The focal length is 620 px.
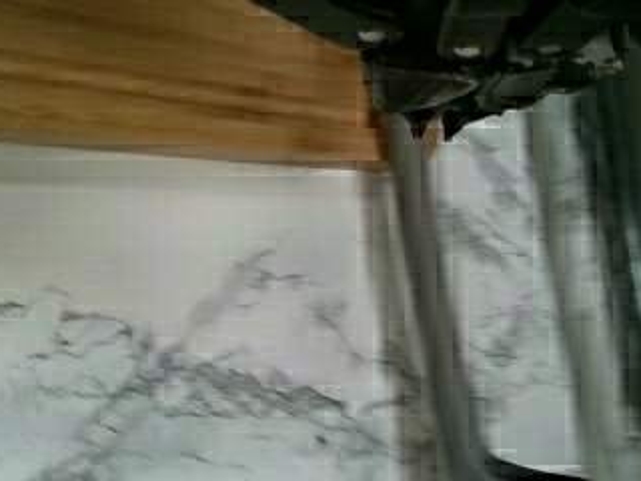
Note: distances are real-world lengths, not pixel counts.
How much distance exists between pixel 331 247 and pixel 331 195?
0.023 m

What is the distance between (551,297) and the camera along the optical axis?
35.2 cm

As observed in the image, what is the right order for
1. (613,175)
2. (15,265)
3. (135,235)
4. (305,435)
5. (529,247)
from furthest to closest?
(613,175) → (529,247) → (305,435) → (135,235) → (15,265)

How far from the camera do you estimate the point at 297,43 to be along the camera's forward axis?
25.1 cm

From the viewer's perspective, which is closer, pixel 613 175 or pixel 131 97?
pixel 131 97

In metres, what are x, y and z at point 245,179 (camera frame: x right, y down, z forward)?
(-0.030, -0.025, 0.248)

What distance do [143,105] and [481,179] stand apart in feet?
0.629

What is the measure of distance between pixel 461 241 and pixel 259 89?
138 millimetres

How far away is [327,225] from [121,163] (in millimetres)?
91

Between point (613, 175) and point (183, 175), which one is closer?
point (183, 175)

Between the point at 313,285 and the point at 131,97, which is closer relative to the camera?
the point at 131,97

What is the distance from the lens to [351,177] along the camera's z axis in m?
0.280

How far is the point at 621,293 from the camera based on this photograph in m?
0.375

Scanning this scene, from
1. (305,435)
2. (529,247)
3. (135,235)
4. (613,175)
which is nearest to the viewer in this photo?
(135,235)

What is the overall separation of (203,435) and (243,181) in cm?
9.7

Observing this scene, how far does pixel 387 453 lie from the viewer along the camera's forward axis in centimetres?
26.8

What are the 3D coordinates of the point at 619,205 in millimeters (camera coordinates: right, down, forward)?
(181, -21, 373)

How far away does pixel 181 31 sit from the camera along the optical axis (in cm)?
22.2

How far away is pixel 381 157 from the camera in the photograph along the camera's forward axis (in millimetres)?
267

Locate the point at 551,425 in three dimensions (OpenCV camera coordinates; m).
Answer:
(0.125, 0.100, 0.336)

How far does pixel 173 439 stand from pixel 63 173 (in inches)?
3.88

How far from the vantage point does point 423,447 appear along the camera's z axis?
0.919 ft

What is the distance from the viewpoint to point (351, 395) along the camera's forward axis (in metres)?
0.262
